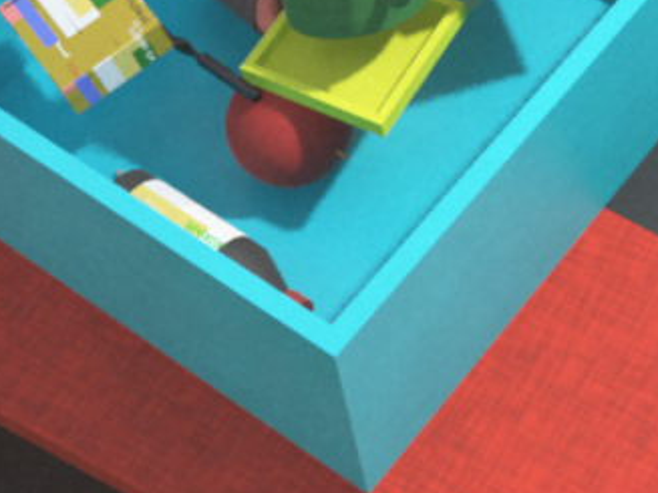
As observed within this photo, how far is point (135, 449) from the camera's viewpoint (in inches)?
38.83

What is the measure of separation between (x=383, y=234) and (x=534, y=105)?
19.5 centimetres

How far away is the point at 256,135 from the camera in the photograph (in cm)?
101.0

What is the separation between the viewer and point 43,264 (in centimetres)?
105.3

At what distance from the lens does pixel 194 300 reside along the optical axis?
89.6 centimetres

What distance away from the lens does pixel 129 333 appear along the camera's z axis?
1.03 metres

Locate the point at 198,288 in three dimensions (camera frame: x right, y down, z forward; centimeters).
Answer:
(-6.8, 2.2, 87.5)

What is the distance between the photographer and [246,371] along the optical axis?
93.0cm

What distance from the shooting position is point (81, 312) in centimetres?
104.1

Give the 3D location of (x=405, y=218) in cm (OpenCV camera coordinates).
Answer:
(4.9, -1.8, 104.6)

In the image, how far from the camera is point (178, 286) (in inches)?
35.28

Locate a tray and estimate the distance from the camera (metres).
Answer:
(357, 67), 1.003 metres
